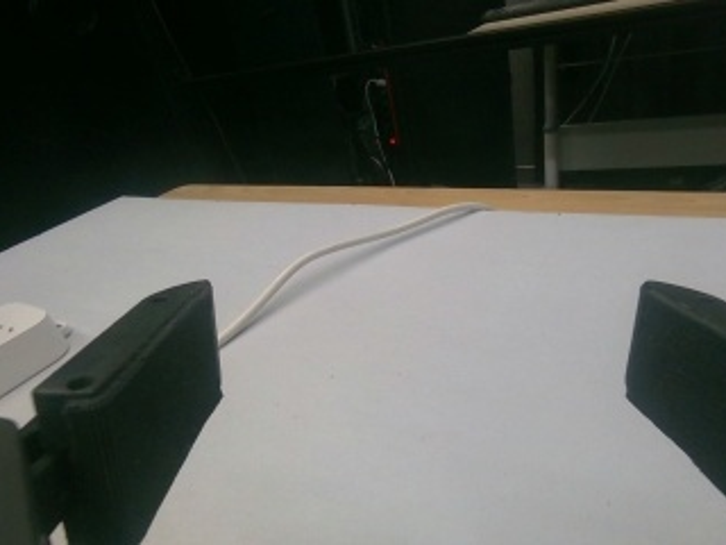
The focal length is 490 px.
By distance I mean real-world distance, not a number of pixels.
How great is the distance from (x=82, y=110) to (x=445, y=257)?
99.8 cm

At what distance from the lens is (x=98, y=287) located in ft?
1.456

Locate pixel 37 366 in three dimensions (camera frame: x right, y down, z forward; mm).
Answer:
(-220, 64, 333)

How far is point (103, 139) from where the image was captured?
3.612 ft

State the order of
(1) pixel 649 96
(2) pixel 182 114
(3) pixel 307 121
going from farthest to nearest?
(1) pixel 649 96, (3) pixel 307 121, (2) pixel 182 114

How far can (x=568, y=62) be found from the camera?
181.1 cm

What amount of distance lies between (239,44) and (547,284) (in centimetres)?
137.3

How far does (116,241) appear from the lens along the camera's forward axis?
547mm

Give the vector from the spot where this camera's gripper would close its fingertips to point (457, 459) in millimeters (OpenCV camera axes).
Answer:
(30, 73, 97)

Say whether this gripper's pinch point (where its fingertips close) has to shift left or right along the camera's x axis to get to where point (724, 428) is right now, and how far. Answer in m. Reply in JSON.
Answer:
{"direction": "right", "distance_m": 0.047}

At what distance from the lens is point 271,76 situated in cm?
130.5

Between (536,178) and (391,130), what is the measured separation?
2.170ft

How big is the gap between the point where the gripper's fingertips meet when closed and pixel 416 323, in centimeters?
19.5

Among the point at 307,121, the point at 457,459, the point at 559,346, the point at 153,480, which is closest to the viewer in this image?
the point at 153,480

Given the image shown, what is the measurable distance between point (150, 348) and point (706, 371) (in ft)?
0.285

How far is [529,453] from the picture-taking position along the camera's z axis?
205 mm

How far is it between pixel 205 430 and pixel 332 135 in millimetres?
1505

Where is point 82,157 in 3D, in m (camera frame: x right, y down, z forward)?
(-0.583, -0.239, 1.026)

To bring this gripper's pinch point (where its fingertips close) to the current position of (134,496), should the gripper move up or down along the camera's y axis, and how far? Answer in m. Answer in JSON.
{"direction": "down", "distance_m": 0.024}

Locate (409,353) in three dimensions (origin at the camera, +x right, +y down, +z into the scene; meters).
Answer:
(0.026, 0.046, 0.280)

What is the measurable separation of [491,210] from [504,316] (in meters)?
0.164

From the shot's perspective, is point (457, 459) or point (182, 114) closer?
point (457, 459)

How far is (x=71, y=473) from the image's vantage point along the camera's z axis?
0.061 meters

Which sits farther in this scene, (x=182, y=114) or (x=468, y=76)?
(x=468, y=76)

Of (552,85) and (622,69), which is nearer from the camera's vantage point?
(552,85)

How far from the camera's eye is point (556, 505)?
183 mm

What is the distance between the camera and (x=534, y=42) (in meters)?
1.037
